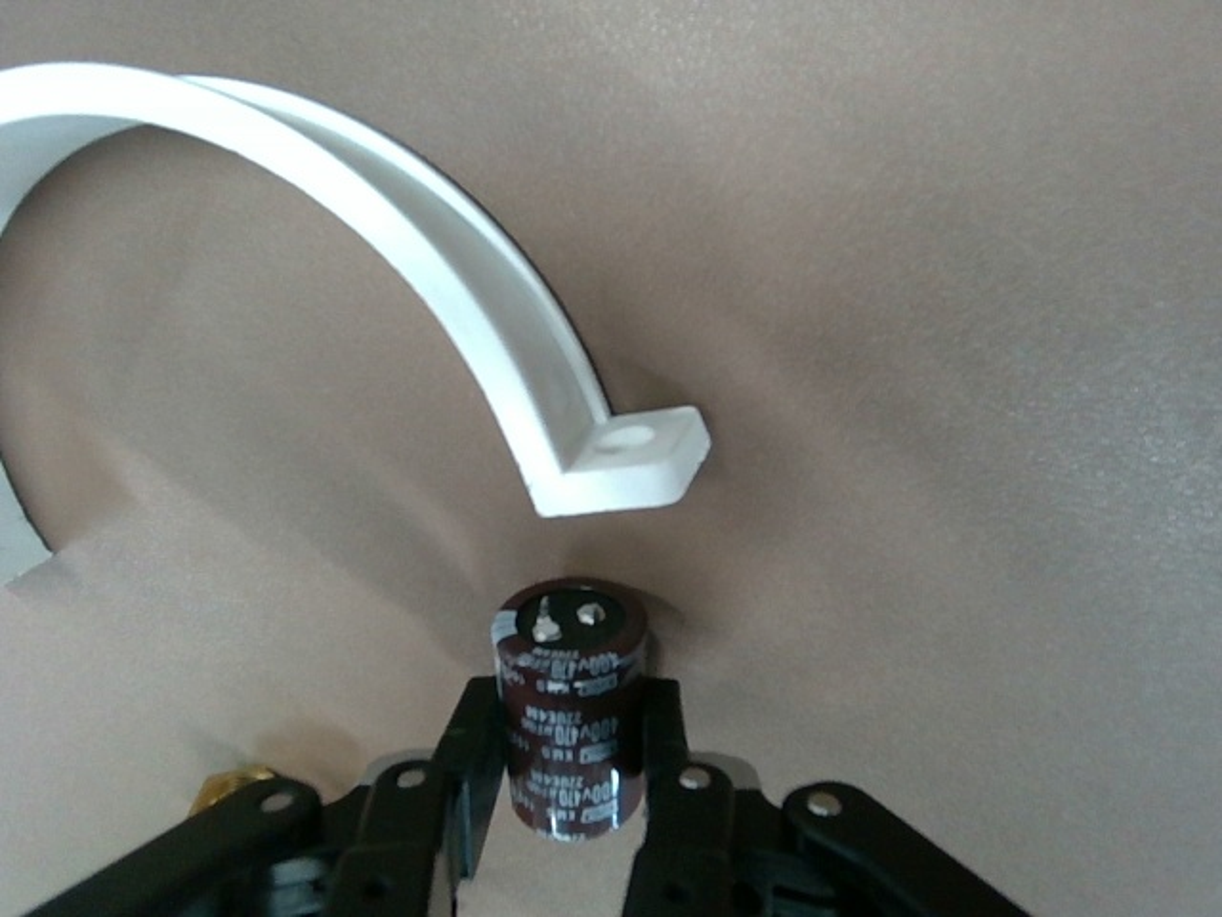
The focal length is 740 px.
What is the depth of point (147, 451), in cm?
17.0
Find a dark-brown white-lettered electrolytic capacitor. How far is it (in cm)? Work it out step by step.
Pixel: (566, 635)
Opposite edges: (568, 579), (568, 839)
Size in the image = 839 − 579 = 260 px
True size ≈ 5.0 cm
Depth = focal length × true size ÷ size in the image = 740 × 5.0 ÷ 260 = 14.2 cm
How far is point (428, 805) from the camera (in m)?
0.11
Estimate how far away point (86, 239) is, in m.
0.15
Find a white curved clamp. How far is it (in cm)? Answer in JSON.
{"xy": [587, 459], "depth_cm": 12.3}
